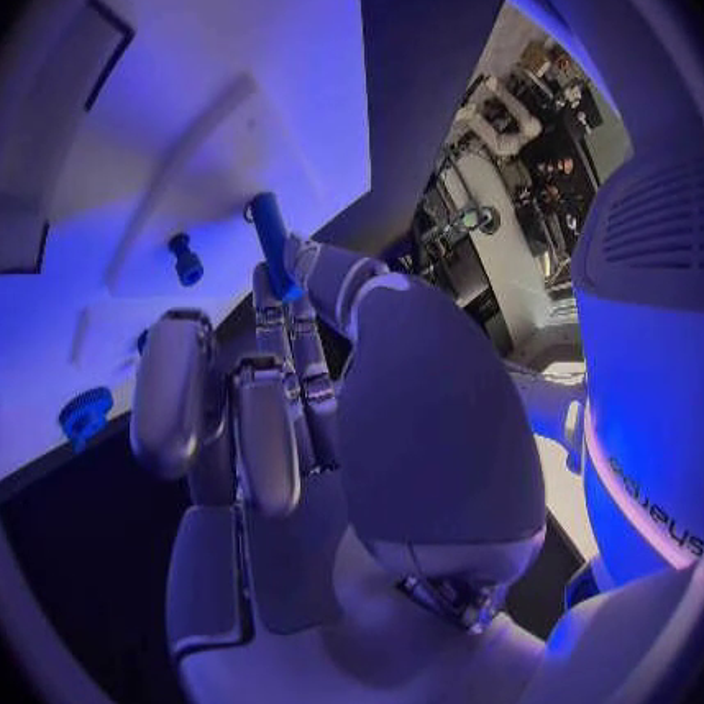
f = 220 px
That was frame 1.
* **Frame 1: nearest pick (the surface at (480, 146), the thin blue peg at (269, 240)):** The thin blue peg at (269, 240)
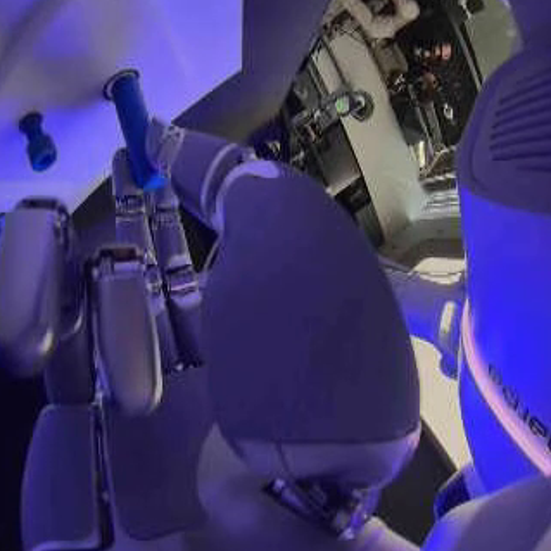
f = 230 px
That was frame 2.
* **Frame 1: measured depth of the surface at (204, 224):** 3.7 inches
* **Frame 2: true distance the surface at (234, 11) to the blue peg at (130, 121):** 3.4 inches
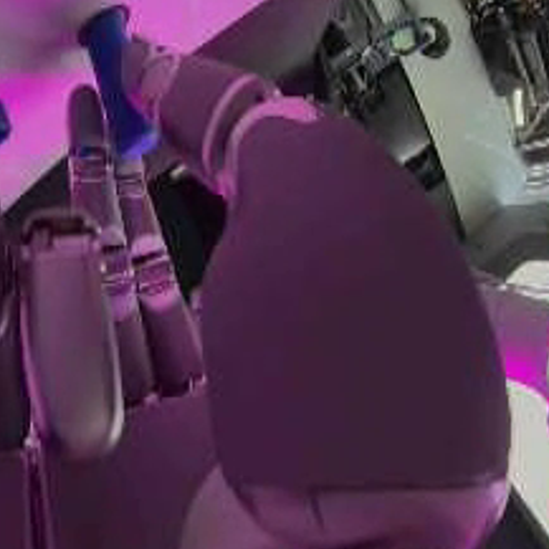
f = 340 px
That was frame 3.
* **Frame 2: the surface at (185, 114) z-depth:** 7.5 inches
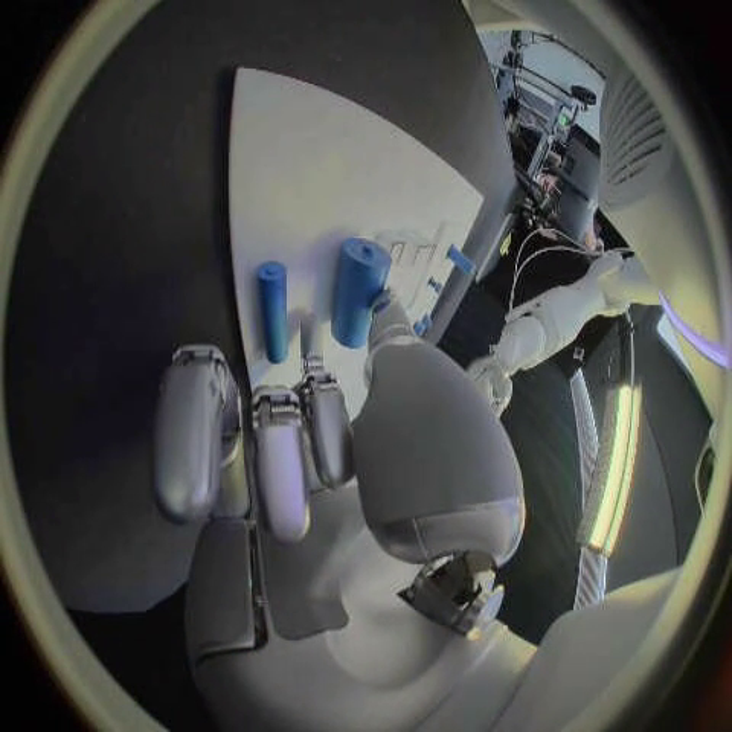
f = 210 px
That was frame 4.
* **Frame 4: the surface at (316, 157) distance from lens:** 3.0 inches
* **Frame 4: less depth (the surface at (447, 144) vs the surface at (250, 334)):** The surface at (250, 334)
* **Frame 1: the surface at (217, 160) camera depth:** 2.7 inches
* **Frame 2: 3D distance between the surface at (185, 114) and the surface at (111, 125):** 3.7 inches
